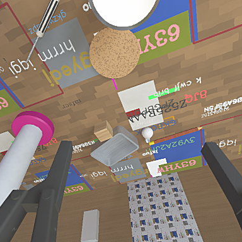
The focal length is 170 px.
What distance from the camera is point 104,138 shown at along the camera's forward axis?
370mm

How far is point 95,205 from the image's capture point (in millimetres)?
2210

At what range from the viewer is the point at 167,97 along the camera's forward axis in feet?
1.160

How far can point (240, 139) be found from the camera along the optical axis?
1.443 ft

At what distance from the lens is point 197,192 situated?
2111 millimetres

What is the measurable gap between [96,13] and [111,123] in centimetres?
25.7

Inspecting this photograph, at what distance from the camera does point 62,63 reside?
29.4 centimetres

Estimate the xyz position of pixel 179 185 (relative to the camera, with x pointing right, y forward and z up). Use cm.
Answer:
(46.6, 138.8, -51.7)

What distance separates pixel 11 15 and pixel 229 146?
53.9 cm

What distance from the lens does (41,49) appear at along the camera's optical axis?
27.7cm

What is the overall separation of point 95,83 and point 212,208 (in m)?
2.720

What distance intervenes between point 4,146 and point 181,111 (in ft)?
1.448

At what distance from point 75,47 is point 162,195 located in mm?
1366

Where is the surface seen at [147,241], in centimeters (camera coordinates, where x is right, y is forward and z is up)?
(17.9, 116.7, -82.1)

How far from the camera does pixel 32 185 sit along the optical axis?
1.713 ft

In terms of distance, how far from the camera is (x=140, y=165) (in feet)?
1.591

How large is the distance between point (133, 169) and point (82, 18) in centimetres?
39.4

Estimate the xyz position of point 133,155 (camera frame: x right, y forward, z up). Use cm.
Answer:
(3.3, 45.7, -9.3)
